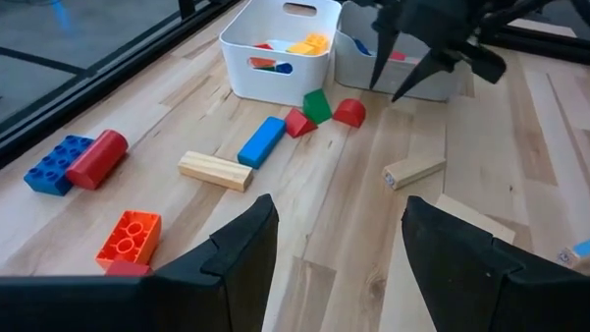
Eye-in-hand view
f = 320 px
[request] Which way, leftward or rightward in the camera's view, must the green block at (318, 112) be slid to knock into the orange block at (131, 244)?
1: rightward 2: leftward
[reply] 2
[request] One person says the green block at (318, 112) is left of the orange block at (131, 244) in the camera view; another says right. Which word did the mistaken person use: left or right?
1: right 2: left
[reply] 2
[request] If someone denied that the green block at (318, 112) is nearer the camera than the orange block at (131, 244), would they be right or wrong?
1: wrong 2: right
[reply] 2
